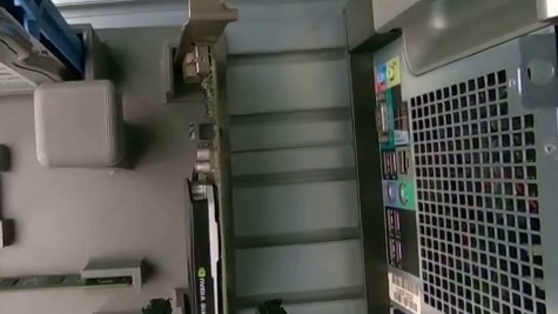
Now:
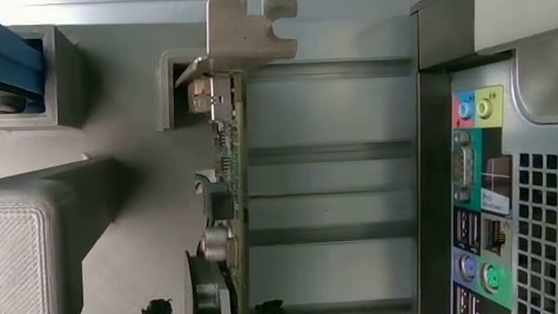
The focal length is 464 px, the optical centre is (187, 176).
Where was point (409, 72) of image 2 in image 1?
[342, 56]
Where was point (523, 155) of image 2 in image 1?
[412, 99]
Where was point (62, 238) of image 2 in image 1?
[116, 104]
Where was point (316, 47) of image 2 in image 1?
[276, 40]
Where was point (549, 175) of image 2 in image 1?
[425, 108]
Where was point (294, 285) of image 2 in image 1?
[270, 217]
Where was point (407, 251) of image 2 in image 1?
[351, 190]
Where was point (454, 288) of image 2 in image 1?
[385, 211]
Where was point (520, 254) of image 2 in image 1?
[417, 168]
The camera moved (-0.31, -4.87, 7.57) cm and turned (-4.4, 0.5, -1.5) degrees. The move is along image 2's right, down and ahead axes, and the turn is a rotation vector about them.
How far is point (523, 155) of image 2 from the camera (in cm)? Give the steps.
In image 1: (412, 99)
Lens distortion: small
Without the rotation = (412, 99) rotated by (4.4, -0.5, 1.5) degrees = (413, 68)
Parallax in x = 413 - 523 = -110 px
Pixels from centre = 413 - 187 = 226 px
Depth = (focal length * move right - pixels from centre * move ahead) / parallax = (464 * (-0.31) - 226 * 7.57) / (-110) = (-143.84 - 1710.82) / (-110) = -1854.66 / (-110) = 16.9 cm
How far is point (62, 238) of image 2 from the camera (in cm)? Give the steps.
In image 1: (116, 104)
Lens distortion: small
Without the rotation = (116, 104) rotated by (4.4, -0.5, 1.5) degrees = (113, 65)
Parallax in y = 65 - 238 = -173 px
Pixels from centre = 65 - 176 = -111 px
Depth = (focal length * move down - pixels from centre * move ahead) / parallax = (464 * (-4.87) - (-111) * 7.57) / (-173) = (-2259.68 - (-840.27)) / (-173) = -1419.41 / (-173) = 8.2 cm
